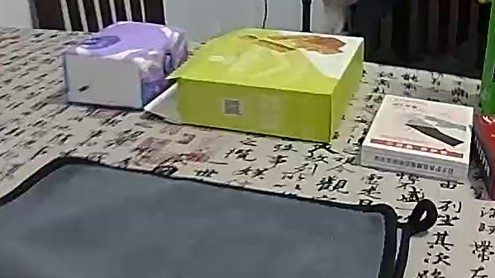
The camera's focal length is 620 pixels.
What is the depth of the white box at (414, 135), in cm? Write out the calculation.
Physical span: about 9.5 cm
Edge pixels: (369, 129), (470, 144)
Apparent span = sqrt((470 - 369)^2 + (144 - 129)^2) = 102 px
Distance from the camera = focal length * physical span / apparent span = 620 * 9.5 / 102 = 57.7 cm
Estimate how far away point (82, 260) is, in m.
0.38
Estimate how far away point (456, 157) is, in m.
0.51
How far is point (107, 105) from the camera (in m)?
0.67
